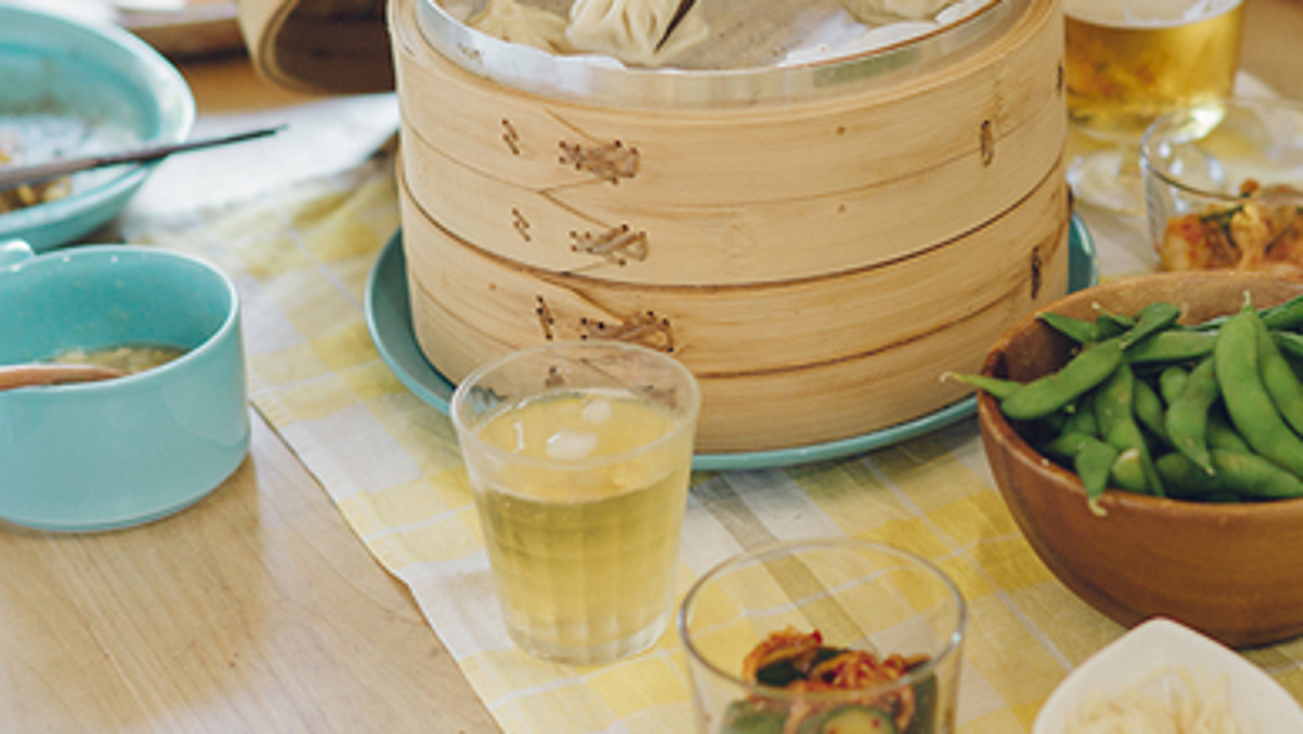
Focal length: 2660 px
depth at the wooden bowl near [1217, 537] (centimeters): 73
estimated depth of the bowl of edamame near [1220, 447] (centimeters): 75
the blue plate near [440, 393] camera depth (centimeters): 88
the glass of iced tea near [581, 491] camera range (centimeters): 76
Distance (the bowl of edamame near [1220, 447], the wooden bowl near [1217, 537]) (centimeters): 3
